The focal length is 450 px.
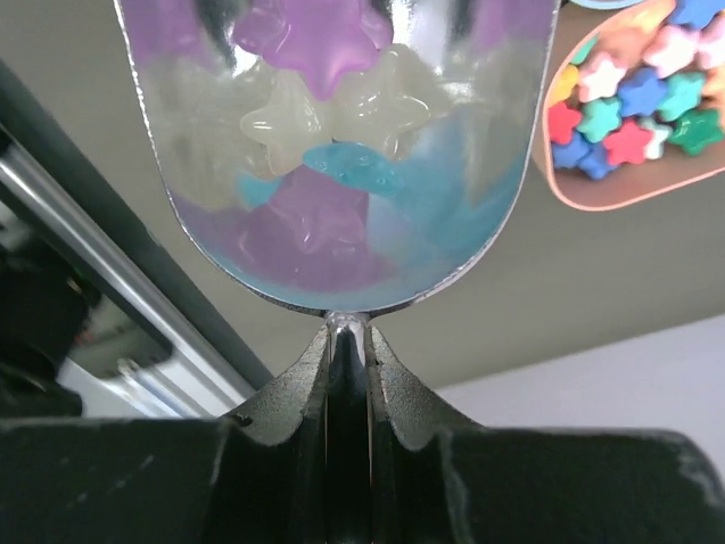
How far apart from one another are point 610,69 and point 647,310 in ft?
0.776

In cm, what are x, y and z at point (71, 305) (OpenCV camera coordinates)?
(-17.7, 2.0, 26.8)

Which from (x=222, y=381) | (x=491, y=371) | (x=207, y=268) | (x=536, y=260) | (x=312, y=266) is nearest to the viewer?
(x=312, y=266)

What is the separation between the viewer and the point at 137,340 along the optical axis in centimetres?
33.2

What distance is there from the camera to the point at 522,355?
400 millimetres

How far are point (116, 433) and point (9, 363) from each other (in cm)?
23.4

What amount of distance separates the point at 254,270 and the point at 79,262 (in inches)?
10.05

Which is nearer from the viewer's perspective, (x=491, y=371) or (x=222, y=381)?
(x=222, y=381)

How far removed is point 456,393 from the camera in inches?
16.97

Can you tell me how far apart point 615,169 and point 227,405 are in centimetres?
36.1

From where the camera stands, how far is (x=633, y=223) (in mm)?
303

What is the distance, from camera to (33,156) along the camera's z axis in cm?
25.1

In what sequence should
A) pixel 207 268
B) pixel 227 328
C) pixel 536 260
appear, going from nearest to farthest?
pixel 207 268 → pixel 536 260 → pixel 227 328

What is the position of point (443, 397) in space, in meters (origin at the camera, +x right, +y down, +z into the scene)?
(0.078, 0.121, 0.429)

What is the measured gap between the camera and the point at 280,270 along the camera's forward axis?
8.0 centimetres

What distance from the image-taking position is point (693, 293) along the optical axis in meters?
0.360

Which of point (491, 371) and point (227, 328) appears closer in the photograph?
point (227, 328)

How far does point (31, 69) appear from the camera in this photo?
20.6cm

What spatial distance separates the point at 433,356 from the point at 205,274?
0.203 m

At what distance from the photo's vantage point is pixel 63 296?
26.4 centimetres

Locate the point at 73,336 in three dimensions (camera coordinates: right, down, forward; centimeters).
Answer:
(-17.5, 3.9, 26.7)

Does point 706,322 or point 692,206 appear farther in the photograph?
point 706,322

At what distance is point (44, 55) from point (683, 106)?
313mm
